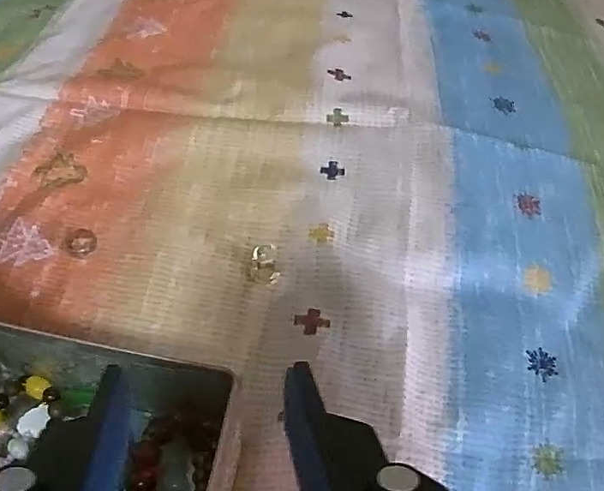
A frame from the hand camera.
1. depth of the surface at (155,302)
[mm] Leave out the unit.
290
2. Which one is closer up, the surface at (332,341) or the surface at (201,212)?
surface at (332,341)
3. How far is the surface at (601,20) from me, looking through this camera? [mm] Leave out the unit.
547
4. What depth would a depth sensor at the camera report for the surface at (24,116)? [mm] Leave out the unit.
379
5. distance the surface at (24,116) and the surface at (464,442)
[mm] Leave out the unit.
394
